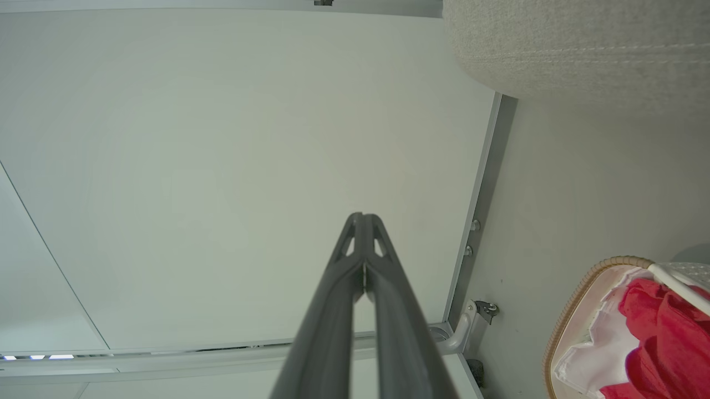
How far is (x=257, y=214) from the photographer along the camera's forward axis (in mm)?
719

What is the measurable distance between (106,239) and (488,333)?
3.686 ft

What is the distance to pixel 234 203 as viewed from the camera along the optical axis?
697 mm

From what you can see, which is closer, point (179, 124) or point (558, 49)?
point (558, 49)

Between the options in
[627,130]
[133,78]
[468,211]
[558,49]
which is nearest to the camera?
[558,49]

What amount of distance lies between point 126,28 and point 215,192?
1.227ft

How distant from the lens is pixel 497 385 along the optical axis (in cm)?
78.2

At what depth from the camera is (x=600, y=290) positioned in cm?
35.1

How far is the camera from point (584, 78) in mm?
184

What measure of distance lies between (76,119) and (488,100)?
3.053 ft

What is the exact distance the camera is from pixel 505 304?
742mm

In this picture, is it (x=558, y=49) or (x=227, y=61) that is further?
(x=227, y=61)

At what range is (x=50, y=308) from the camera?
784mm

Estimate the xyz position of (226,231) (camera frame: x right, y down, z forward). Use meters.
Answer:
(-0.344, 0.088, 0.732)

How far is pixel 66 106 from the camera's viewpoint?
0.554 meters

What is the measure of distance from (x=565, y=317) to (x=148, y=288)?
39.69 inches

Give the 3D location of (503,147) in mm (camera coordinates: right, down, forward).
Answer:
(407, -139, 736)

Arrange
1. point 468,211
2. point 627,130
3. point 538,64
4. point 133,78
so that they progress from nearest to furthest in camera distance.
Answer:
point 538,64 → point 627,130 → point 133,78 → point 468,211

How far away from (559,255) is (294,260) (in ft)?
2.142

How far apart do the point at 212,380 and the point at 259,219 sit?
554 mm

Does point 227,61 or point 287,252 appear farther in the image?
point 287,252

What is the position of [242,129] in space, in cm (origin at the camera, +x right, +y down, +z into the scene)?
(-25.6, -15.8, 62.1)

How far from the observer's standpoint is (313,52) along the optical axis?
56.9 centimetres
